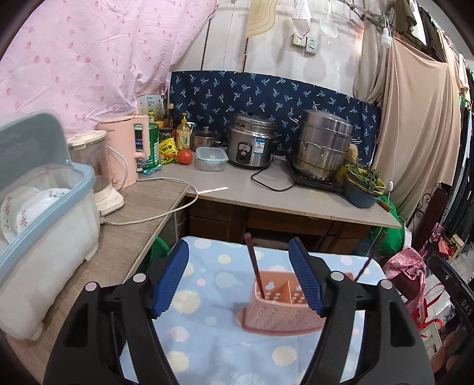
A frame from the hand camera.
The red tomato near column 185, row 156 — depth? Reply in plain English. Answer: The depth is 85.5 cm.
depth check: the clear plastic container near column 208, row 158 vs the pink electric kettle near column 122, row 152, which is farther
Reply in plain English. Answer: The clear plastic container is the more distant one.
